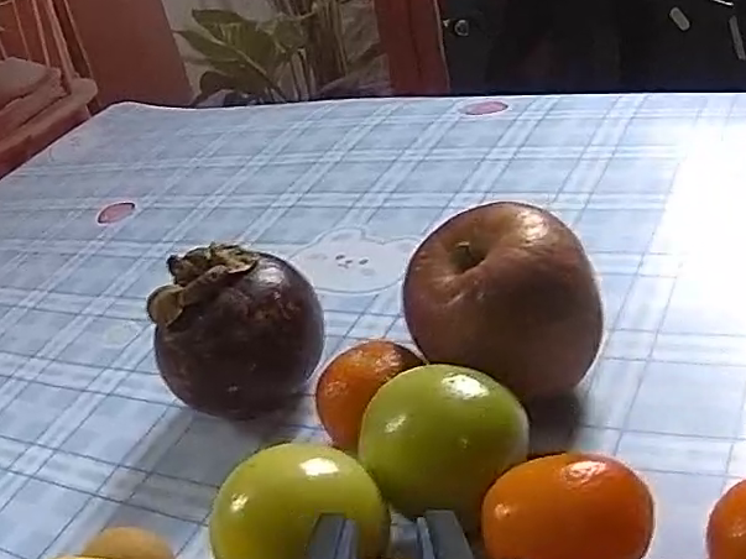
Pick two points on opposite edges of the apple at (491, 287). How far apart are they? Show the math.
Real size ≈ 6.3 cm
Endpoints: (413, 254), (601, 333)
Apparent size = √((601 - 413)² + (333 - 254)²) = 204 px
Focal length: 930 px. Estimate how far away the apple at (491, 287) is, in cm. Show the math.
Distance from the camera = focal length · real size / apparent size = 930 · 6.3 / 204 = 28.7 cm
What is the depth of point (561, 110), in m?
0.496
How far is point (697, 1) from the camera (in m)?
0.821
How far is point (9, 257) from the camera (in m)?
0.515
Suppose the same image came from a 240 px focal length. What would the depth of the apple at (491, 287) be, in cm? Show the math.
Distance from the camera = focal length · real size / apparent size = 240 · 6.3 / 204 = 7.4 cm
